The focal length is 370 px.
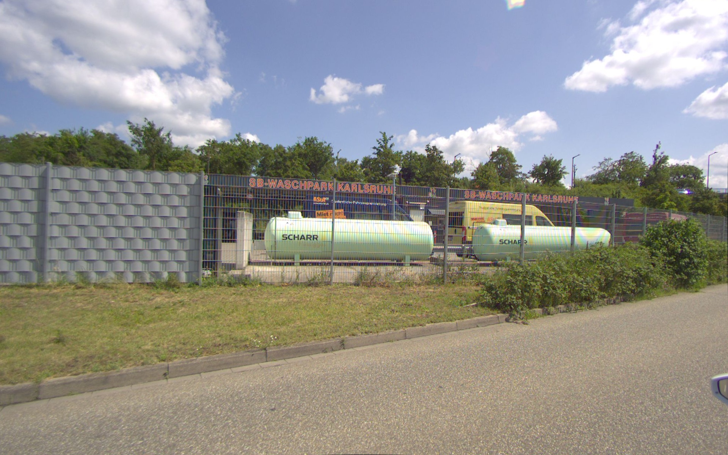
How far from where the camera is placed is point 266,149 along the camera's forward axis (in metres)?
78.4

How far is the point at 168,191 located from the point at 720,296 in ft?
41.5

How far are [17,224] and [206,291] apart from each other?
11.4ft

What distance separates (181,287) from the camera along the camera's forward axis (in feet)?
21.8

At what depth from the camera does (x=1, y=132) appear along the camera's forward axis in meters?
69.2

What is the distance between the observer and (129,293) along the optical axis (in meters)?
6.30

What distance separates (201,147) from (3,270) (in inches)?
3114

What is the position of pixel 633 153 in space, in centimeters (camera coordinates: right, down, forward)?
(5452, -1502, 7638)

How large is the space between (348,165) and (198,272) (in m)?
47.9

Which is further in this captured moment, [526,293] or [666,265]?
[666,265]

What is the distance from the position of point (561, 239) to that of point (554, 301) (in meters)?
6.50

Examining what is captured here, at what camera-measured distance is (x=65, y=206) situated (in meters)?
6.64

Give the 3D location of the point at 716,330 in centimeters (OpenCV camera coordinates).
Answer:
(540, 148, 576)

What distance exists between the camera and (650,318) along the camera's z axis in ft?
21.5

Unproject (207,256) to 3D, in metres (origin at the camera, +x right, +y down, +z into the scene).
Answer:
(-3.11, 0.48, 7.31)

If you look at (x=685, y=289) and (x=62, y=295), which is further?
(x=685, y=289)

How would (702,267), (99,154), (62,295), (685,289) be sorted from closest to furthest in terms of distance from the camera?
(62,295) → (685,289) → (702,267) → (99,154)

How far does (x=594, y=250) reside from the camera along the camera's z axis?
8821 mm

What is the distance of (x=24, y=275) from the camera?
6507 millimetres

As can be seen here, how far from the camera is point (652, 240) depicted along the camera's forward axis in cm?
1037

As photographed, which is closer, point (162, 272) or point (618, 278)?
point (162, 272)

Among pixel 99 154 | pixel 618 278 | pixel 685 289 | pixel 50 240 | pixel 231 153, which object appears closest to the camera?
pixel 50 240

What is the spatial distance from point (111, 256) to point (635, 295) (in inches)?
443
